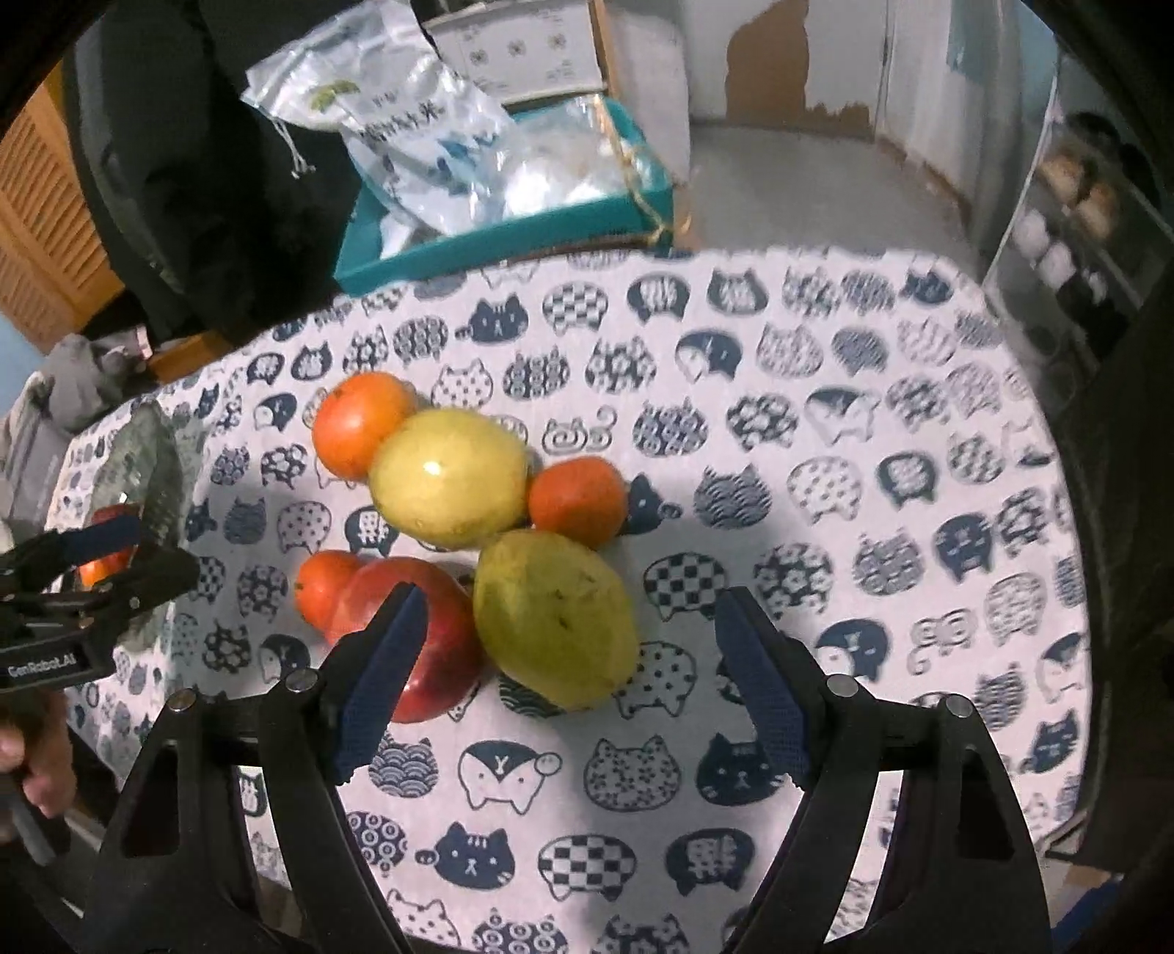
What is the depth value of the green pear, in cm? No need to be exact.
=> 15 centimeters
Do you know how wide the green pear is, in cm? No need to be exact.
=> 8 centimeters
